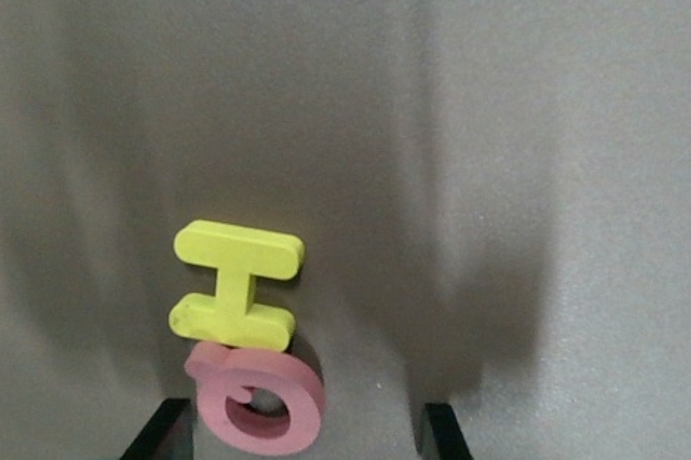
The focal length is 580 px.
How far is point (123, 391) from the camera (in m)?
0.161
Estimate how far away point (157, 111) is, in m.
0.141
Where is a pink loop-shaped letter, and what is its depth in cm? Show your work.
Position in the image: (228, 376)
Opposite edges: (198, 393), (322, 410)
Span in pixels = sqrt((322 - 198)**2 + (410 - 393)**2) = 125 px
Real span ~ 3.1 cm
Depth = focal length * real span / span in pixels = 580 * 3.1 / 125 = 14.4 cm
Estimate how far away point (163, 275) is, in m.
0.151
